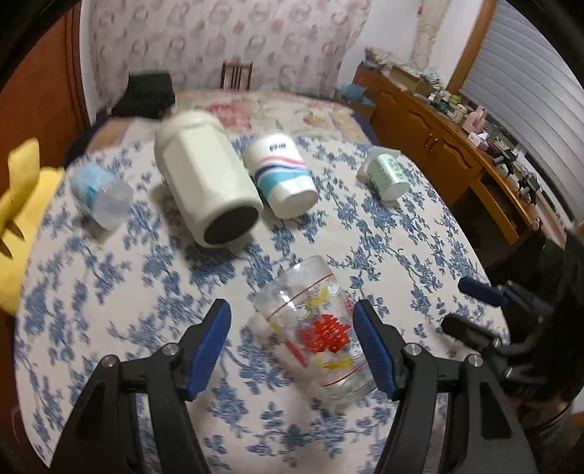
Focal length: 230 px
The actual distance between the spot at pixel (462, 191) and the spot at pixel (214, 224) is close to 135 centimetres.
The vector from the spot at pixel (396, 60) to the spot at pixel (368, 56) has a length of 33 centimetres.
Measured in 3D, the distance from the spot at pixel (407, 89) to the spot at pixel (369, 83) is 45 centimetres.
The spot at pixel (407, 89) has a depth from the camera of 127 centimetres.
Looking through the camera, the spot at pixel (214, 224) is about 18 centimetres away.
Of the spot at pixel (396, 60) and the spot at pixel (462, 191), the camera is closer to the spot at pixel (462, 191).
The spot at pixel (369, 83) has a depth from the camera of 160 centimetres.
